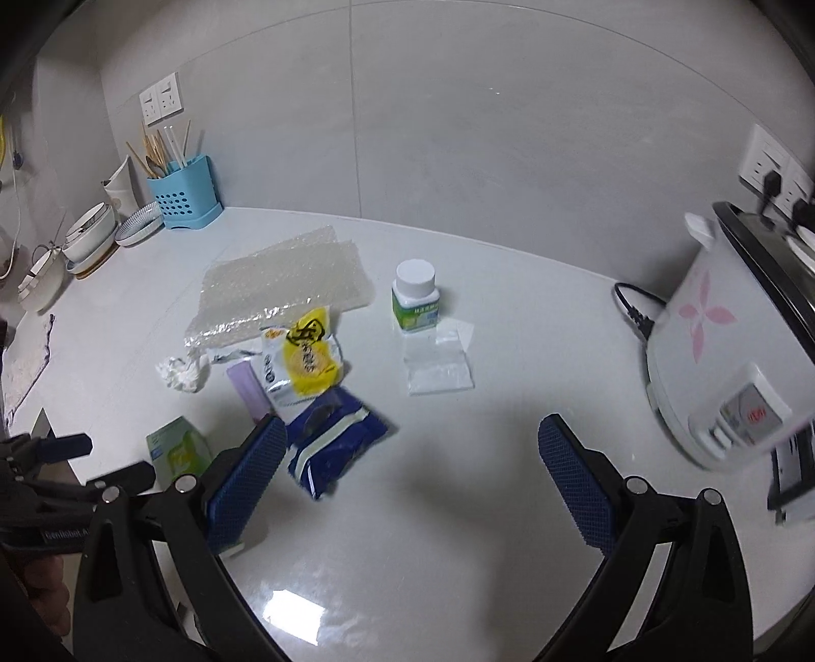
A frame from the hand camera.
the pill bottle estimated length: 0.07 meters
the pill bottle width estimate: 0.05 meters
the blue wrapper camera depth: 0.23 meters
